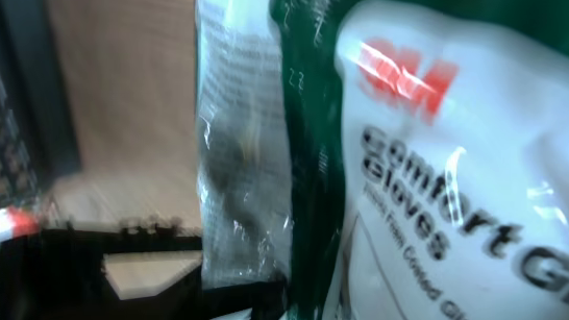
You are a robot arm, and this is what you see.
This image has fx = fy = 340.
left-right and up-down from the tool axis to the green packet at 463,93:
1.3 in right, 2.3 in up.
